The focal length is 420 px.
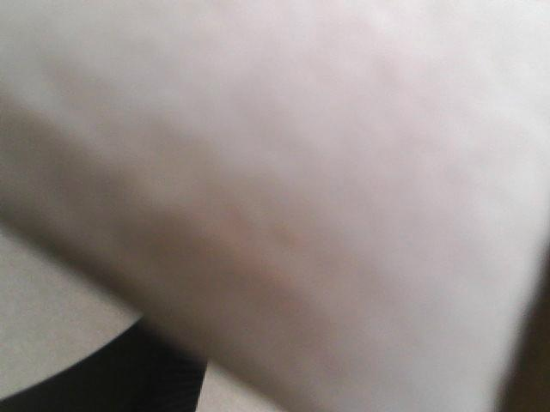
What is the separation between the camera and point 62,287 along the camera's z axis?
0.20 m

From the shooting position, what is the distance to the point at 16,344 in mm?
197

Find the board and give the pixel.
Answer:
(302,172)

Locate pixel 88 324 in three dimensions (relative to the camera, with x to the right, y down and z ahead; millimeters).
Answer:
(-87, 65, 201)

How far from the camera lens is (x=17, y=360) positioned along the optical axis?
0.645ft

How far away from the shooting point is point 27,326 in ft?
0.65

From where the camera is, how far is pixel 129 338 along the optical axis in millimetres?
80

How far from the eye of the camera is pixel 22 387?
194 millimetres

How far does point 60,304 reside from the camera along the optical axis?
201mm

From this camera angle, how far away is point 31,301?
20.0cm
